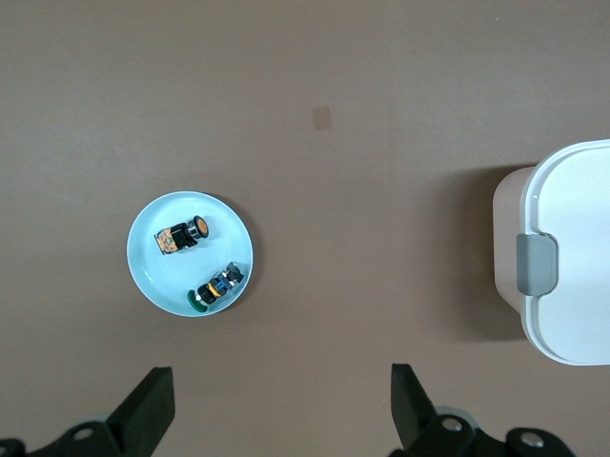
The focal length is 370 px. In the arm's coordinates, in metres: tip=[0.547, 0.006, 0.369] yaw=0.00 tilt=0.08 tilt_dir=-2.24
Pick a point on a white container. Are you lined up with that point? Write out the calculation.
White container: at (551, 205)
Spot straight below the gripper: (314, 235)
Gap right in the image ≈ 0.244 m
Gap up in the image ≈ 0.053 m
Image right, in the arm's axes = (cos(yaw), sin(yaw)) = (cos(0.00), sin(0.00)) = (1.000, 0.000)
Image up, in the arm's axes = (-sin(yaw), cos(yaw)) = (0.000, 1.000)
Move = gap right × image right + gap up × image up = 0.244 × (1.000, 0.000) + 0.053 × (0.000, 1.000) = (0.244, 0.053) m
Target = tip + move = (0.547, 0.006) + (0.244, 0.053) = (0.791, 0.059) m
Distance to move = √(0.244² + 0.053²) = 0.250 m
Lined up (within 0.02 m)? 0.250 ≥ 0.02, so no
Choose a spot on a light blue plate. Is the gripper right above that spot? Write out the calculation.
Light blue plate: at (164, 278)
Spot straight below the gripper: (314, 235)
Gap right in the image ≈ -0.227 m
Gap up in the image ≈ -0.062 m
Image right, in the arm's axes = (cos(yaw), sin(yaw)) = (cos(0.00), sin(0.00)) = (1.000, 0.000)
Image up, in the arm's axes = (-sin(yaw), cos(yaw)) = (0.000, 1.000)
Move = gap right × image right + gap up × image up = -0.227 × (1.000, 0.000) + (-0.062) × (0.000, 1.000) = (-0.227, -0.062) m
Target = tip + move = (0.547, 0.006) + (-0.227, -0.062) = (0.320, -0.056) m
Distance to move = √((-0.227)² + (-0.062)²) = 0.235 m
Lined up (within 0.02 m)? 0.235 ≥ 0.02, so no
